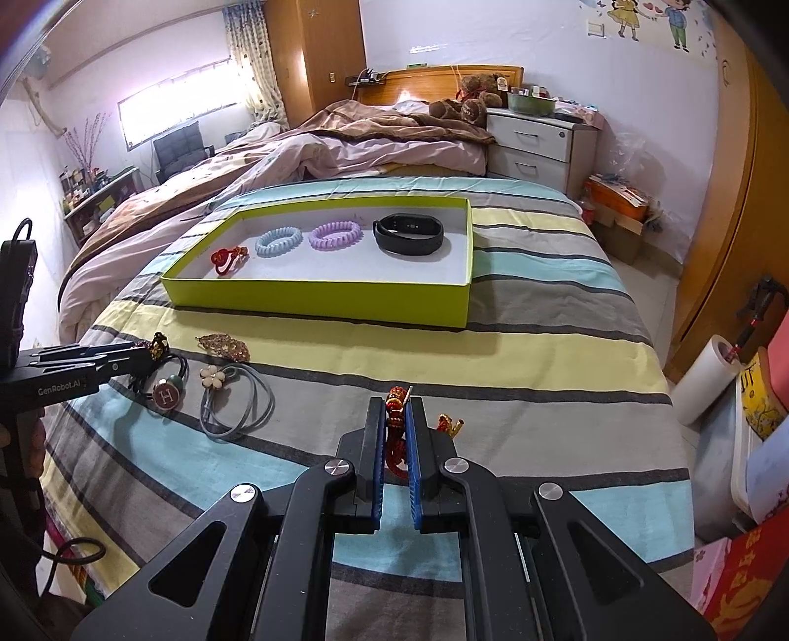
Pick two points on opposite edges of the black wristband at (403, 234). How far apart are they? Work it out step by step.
True size ≈ 6.2 cm
Edge pixels: (374, 233), (443, 236)
Apparent size = √((443 − 374)² + (236 − 233)²) = 69 px
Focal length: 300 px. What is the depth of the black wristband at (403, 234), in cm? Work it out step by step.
Distance from the camera = focal length × true size ÷ apparent size = 300 × 6.2 ÷ 69 = 27.0 cm
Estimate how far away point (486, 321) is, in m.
0.19
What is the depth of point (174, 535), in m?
0.10
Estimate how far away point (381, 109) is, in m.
1.58
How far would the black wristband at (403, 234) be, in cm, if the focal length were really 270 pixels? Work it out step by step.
Distance from the camera = focal length × true size ÷ apparent size = 270 × 6.2 ÷ 69 = 24.3 cm
